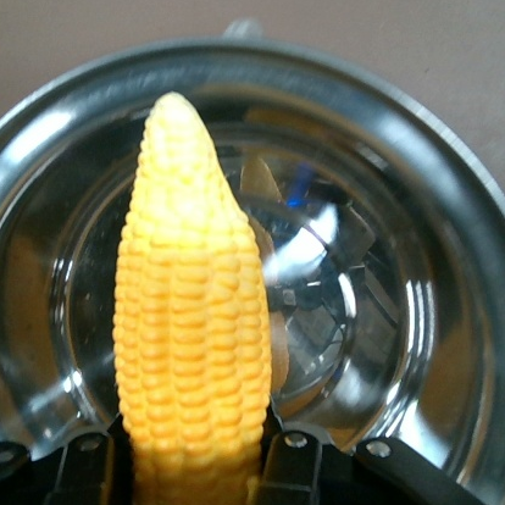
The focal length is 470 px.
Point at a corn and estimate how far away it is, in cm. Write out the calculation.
Position in the image: (190, 323)
Opposite edges: (115, 306), (267, 306)
Size in pixels = 267 − 115 = 152 px
Physical size ≈ 3.9 cm
Distance from the camera = focal length × physical size ÷ size in pixels = 470 × 3.9 ÷ 152 = 12.1 cm
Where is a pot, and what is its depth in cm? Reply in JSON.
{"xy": [454, 167], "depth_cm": 16.1}
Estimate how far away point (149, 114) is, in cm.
17.5
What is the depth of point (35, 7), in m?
0.309
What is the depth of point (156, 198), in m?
0.118
